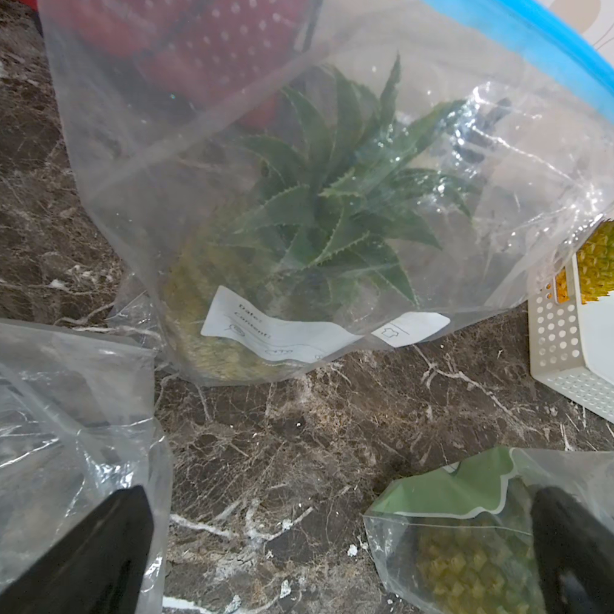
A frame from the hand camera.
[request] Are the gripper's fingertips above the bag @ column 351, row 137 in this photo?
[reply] No
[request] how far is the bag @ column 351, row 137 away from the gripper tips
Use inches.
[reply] Approx. 3.7 in
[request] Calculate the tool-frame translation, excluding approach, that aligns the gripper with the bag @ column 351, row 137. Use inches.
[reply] 0.2 in right and 2.7 in up
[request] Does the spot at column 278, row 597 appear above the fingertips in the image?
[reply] No
